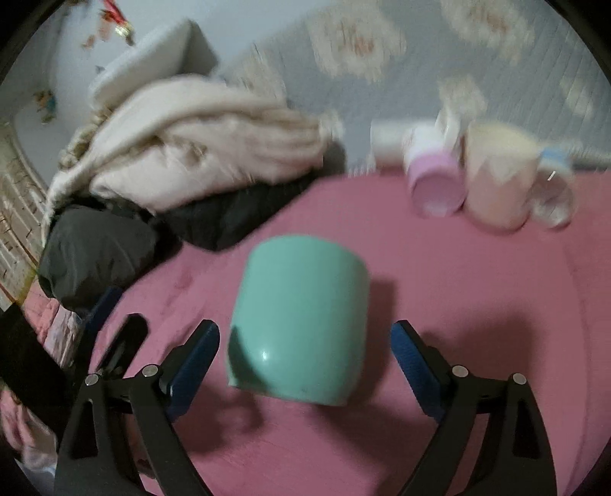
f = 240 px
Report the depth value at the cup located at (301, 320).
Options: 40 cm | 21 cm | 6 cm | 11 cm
11 cm
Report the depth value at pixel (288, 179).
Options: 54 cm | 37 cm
37 cm
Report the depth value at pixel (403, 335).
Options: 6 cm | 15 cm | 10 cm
10 cm
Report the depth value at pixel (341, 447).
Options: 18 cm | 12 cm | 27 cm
12 cm
